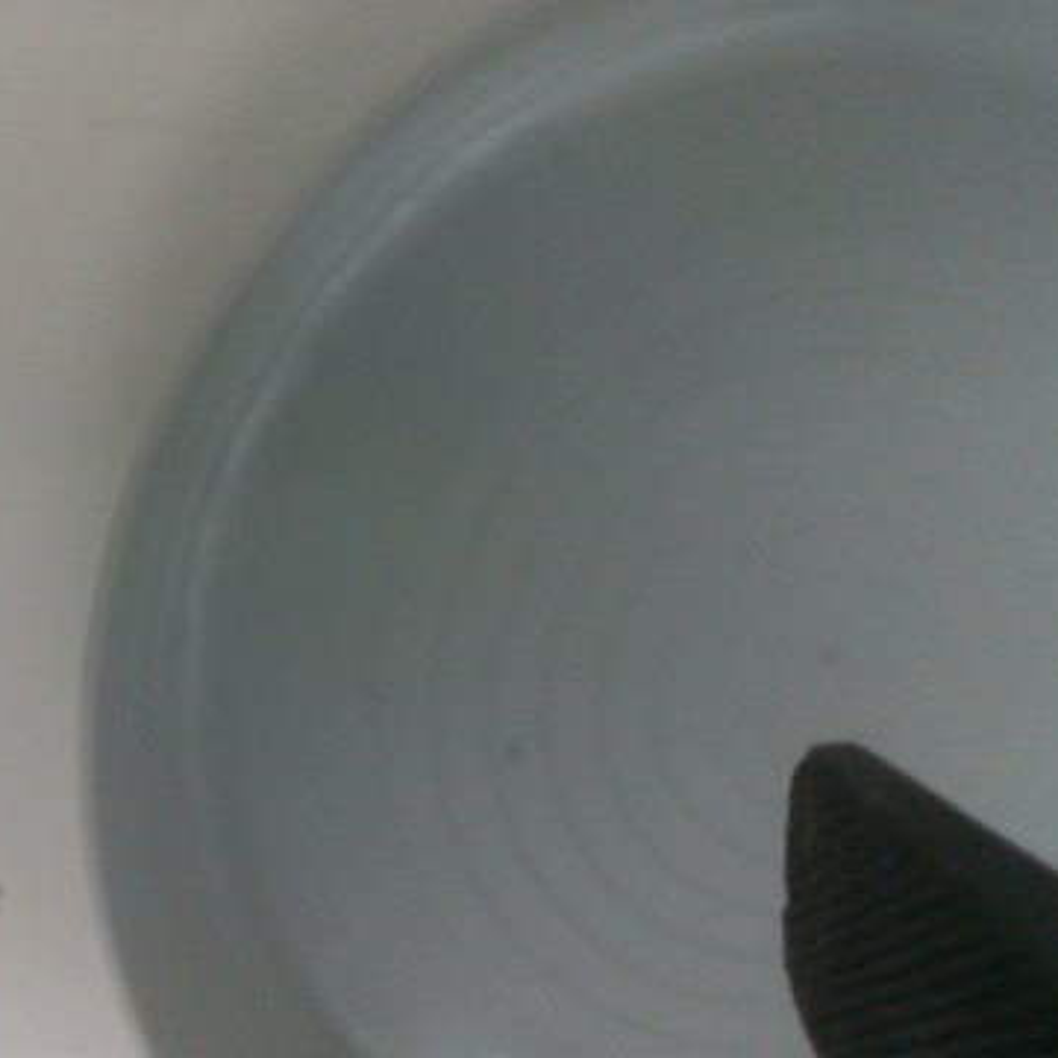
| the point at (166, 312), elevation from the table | 0.0 in |
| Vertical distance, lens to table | 6.4 in |
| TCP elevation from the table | 2.1 in |
